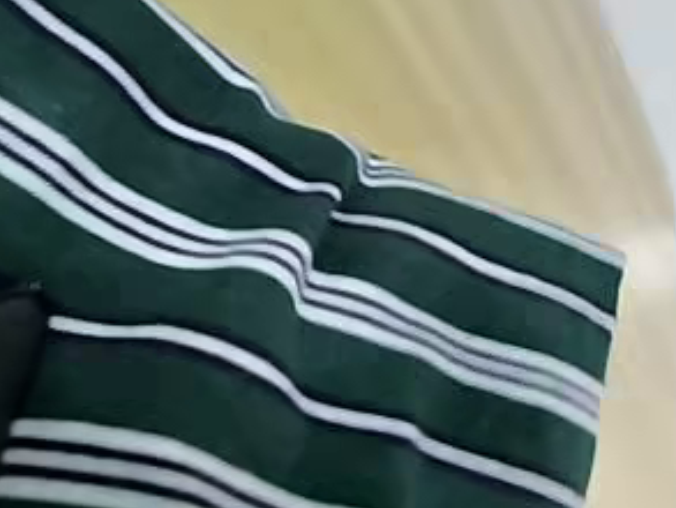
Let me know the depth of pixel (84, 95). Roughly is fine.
~10 centimeters.
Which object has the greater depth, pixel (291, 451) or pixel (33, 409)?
Pixel (291, 451).
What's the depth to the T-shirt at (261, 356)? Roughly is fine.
~11 centimeters.
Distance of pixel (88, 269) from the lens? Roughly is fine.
~10 centimeters.
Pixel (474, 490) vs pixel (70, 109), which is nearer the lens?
Pixel (70, 109).
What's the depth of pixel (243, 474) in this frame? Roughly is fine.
~11 centimeters.
